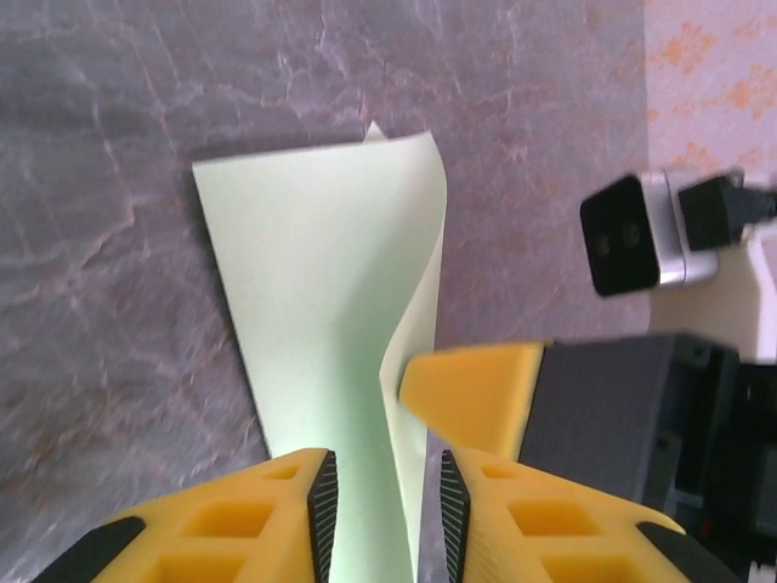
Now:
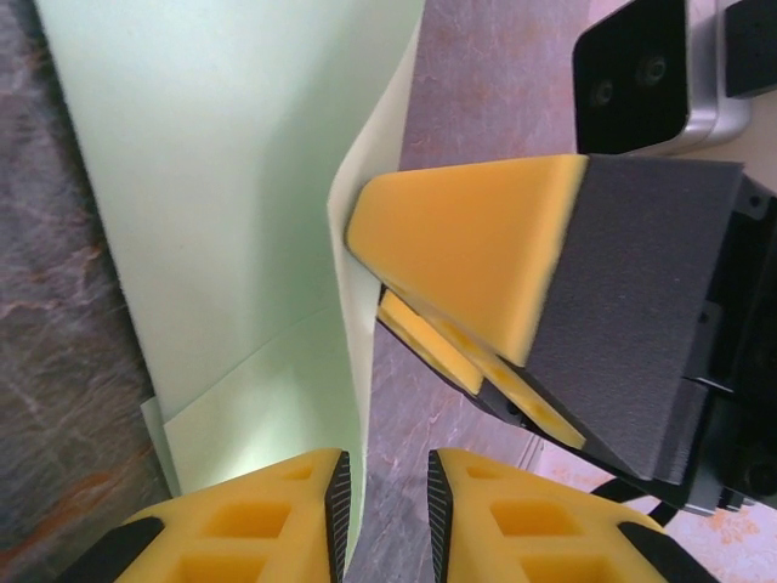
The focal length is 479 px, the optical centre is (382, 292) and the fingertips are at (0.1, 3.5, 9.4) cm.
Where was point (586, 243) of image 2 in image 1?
[549, 403]
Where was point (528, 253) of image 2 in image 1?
[506, 415]
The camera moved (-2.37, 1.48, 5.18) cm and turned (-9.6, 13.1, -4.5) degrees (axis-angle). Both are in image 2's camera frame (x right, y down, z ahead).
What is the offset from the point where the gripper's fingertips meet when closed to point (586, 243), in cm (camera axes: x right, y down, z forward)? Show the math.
In image 1: (549, 403)
Lens distortion: small
Corrected for the turn = (549, 403) rotated by (9.6, -13.1, 4.5) degrees = (425, 325)
Parallax in x = 425 - 586 = -161 px
Pixels from centre = 425 - 382 = 43 px
Depth = (focal length · move right - pixels from centre · move ahead) / parallax = (479 · (-2.37) - 43 · 5.18) / (-161) = (-1135.23 - 222.74) / (-161) = -1357.97 / (-161) = 8.4 cm
Right of the camera = (x - centre x) · depth / focal length = (586 - 382) · 8.4 / 479 = 3.6 cm
Down from the camera = (y - centre y) · depth / focal length = (243 - 292) · 8.4 / 479 = -0.9 cm
Offset = (right, down, depth) - fingertips = (3.6, -0.9, 8.4) - (0.1, 3.5, 9.4) = (3.5, -4.4, -1.0) cm
Between the fingers? no
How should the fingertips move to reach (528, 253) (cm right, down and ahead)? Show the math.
In image 1: (506, 415)
Lens distortion: small
Corrected for the turn = (506, 415) rotated by (9.6, -13.1, 4.5) degrees = (386, 334)
Parallax in x = 386 - 528 = -142 px
Pixels from centre = 386 - 382 = 4 px
Depth = (focal length · move right - pixels from centre · move ahead) / parallax = (479 · (-2.37) - 4 · 5.18) / (-142) = (-1135.23 - 20.72) / (-142) = -1155.95 / (-142) = 8.1 cm
Right of the camera = (x - centre x) · depth / focal length = (528 - 382) · 8.1 / 479 = 2.5 cm
Down from the camera = (y - centre y) · depth / focal length = (253 - 292) · 8.1 / 479 = -0.7 cm
Offset = (right, down, depth) - fingertips = (2.5, -0.7, 8.1) - (0.1, 3.5, 9.4) = (2.4, -4.2, -1.3) cm
Between the fingers? no
